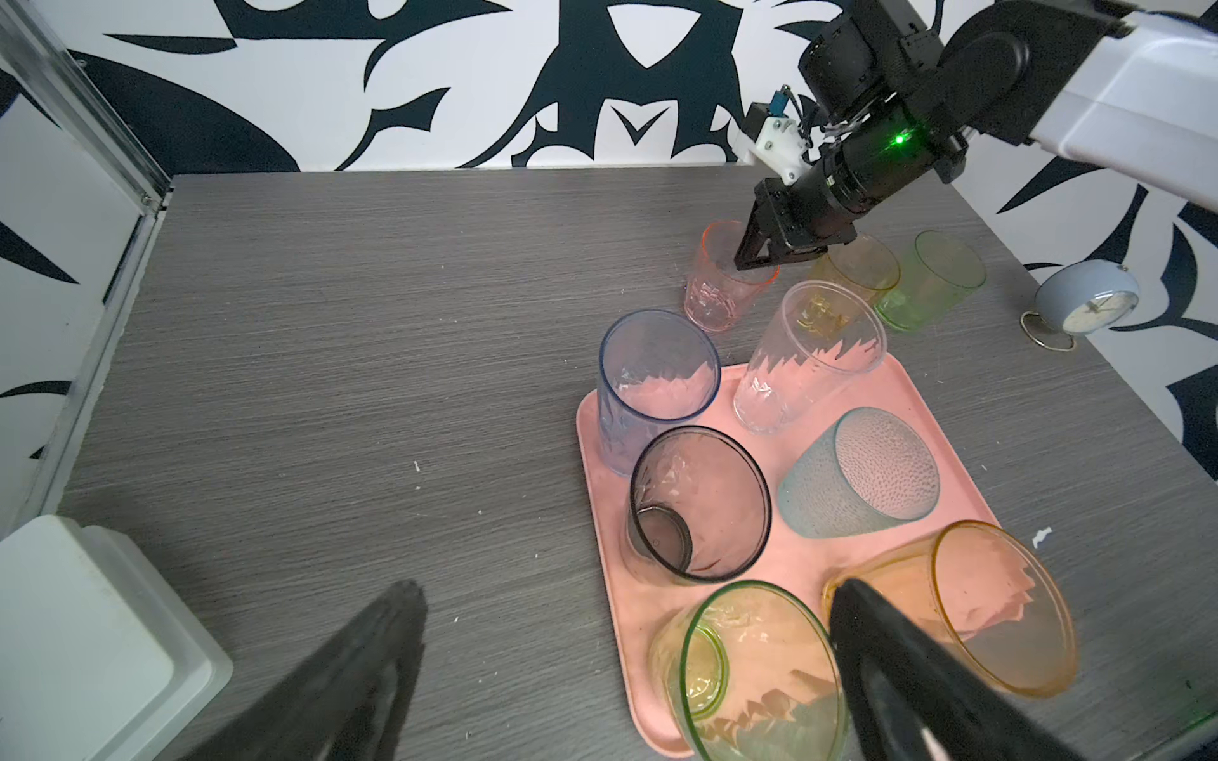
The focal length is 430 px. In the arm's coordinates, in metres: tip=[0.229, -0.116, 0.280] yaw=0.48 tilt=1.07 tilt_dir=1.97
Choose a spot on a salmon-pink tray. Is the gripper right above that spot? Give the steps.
Salmon-pink tray: at (790, 566)
Going straight down, the gripper lands at: (568, 656)
Gap right in the picture ≈ 0.187 m
Gap up in the picture ≈ 0.059 m
Picture right, in the arm's axes = (cos(yaw), sin(yaw)) = (cos(0.48), sin(0.48)) = (0.887, 0.462)
Picture up, in the arm's axes = (-sin(yaw), cos(yaw)) = (-0.462, 0.887)
Move = gap right * picture right + gap up * picture up = 0.187 * (0.887, 0.462) + 0.059 * (-0.462, 0.887) = (0.139, 0.139) m
New position = tip + move = (0.229, -0.116) + (0.139, 0.139) = (0.368, 0.023) m
Length of the move = sqrt(0.139^2 + 0.139^2) = 0.197 m
Lined up (within 0.02 m)? 0.197 >= 0.02, so no
